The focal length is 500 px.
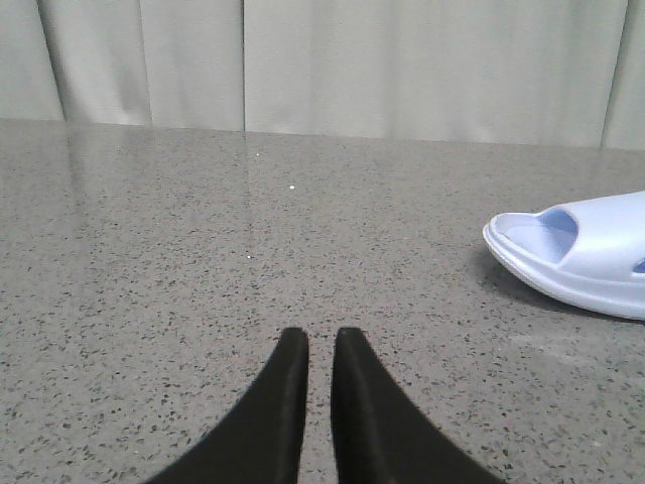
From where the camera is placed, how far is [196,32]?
60.2cm

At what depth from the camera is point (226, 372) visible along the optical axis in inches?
9.20

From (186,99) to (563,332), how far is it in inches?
20.63

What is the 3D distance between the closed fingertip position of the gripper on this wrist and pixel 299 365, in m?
0.025

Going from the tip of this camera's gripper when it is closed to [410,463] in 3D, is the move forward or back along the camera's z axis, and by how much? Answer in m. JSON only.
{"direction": "back", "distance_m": 0.051}

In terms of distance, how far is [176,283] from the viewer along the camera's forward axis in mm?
304

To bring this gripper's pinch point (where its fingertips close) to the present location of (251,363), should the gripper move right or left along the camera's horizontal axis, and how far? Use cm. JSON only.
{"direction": "left", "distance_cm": 3.4}

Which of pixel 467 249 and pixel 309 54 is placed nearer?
pixel 467 249

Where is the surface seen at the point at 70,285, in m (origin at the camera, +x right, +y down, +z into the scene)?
(-0.151, 0.038, 0.299)

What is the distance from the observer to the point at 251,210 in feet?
1.346

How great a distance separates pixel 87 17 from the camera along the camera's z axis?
2.009 feet

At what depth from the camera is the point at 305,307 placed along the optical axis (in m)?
0.284

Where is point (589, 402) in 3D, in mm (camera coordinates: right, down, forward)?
(119, 81, 224)

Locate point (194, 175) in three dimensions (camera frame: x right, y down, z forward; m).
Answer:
(-0.126, -0.045, 0.484)

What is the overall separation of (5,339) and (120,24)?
0.476 meters

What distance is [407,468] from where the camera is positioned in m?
0.064

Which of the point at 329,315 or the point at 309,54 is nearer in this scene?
the point at 329,315

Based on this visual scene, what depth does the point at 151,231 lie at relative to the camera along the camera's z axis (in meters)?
0.368

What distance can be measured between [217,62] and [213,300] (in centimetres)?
41.2

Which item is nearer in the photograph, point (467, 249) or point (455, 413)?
point (455, 413)

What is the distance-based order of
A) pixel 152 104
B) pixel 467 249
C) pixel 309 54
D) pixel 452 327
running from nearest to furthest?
pixel 452 327 → pixel 467 249 → pixel 309 54 → pixel 152 104

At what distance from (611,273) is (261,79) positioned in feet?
1.519

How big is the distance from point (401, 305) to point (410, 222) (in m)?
0.119

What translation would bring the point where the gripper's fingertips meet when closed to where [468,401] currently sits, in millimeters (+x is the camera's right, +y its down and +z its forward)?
(65, 47, 105)

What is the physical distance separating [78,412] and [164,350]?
0.048 metres

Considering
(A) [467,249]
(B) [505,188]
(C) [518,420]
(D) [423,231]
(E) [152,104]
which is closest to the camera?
(C) [518,420]

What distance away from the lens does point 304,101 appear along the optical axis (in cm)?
62.2
